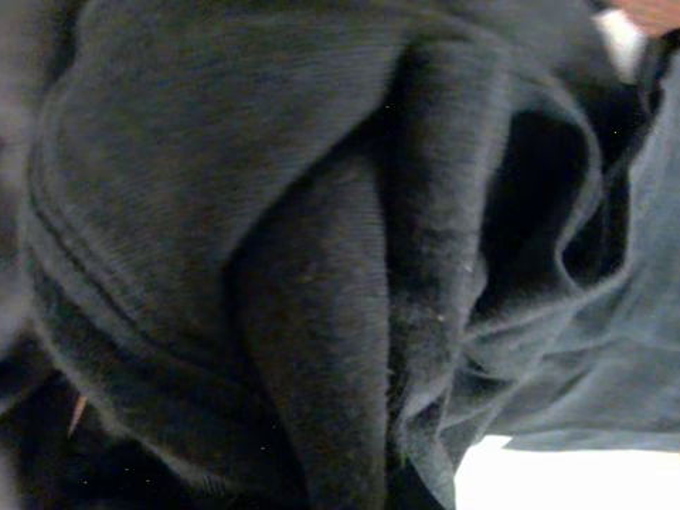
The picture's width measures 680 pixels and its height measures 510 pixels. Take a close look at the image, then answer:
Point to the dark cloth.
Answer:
(309,255)

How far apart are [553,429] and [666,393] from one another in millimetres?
62

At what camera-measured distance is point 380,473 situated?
0.063 meters

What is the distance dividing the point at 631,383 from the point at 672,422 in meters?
0.040

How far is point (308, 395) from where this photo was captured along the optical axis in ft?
0.235

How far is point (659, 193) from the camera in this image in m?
0.196

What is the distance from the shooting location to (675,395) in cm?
23.5

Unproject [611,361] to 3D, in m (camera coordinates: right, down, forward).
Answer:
(0.132, 0.052, 0.222)

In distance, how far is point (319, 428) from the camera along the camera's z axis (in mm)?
70

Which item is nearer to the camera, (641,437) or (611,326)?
(611,326)

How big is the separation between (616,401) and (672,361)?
34 mm

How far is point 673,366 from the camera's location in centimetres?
22.9

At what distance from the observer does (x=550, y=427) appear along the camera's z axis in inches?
9.05

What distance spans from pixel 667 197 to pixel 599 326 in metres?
0.064

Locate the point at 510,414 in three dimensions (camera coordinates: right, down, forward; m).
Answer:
(0.082, 0.076, 0.220)

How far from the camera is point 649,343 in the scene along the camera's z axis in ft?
0.728
